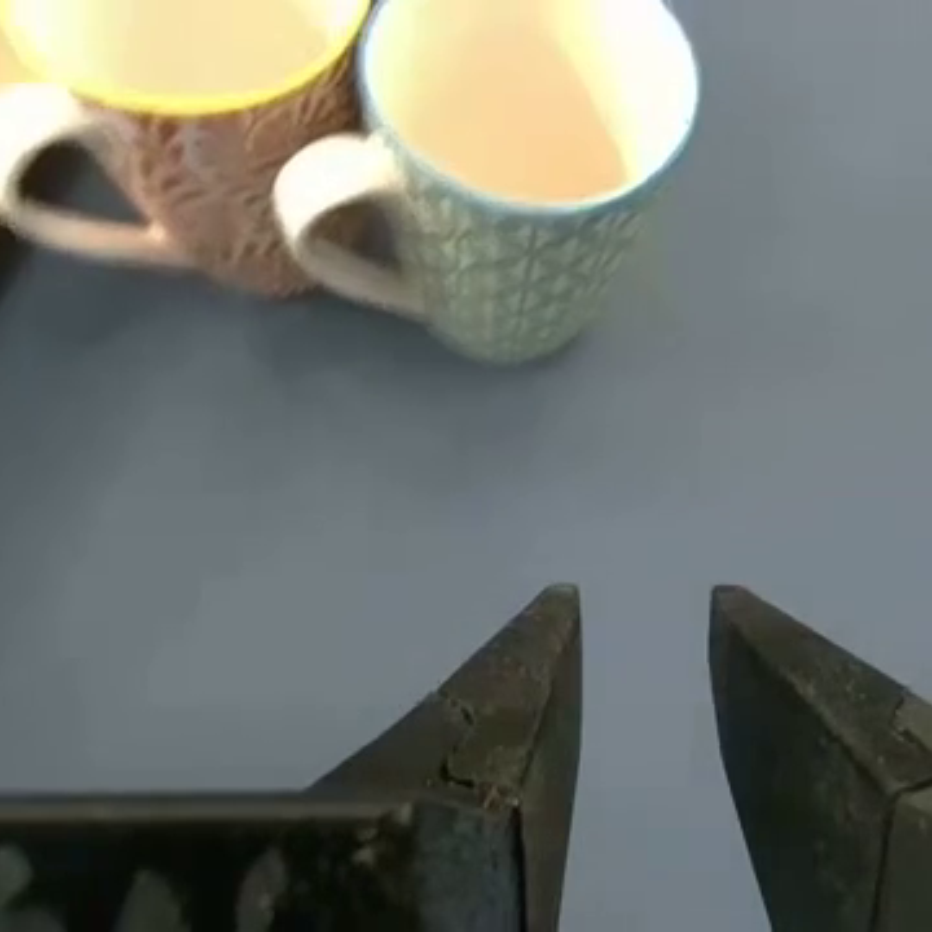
Assuming the lens faces north, is the teal-patterned mug @ (526, 94) east or west of the yellow-rimmed patterned mug @ (125, 102)? -> east
If a sheet were pulled sideways across the picture so it covered the yellow-rimmed patterned mug @ (125, 102) before the teal-patterned mug @ (526, 94), which side would it come from, left or right? -> left
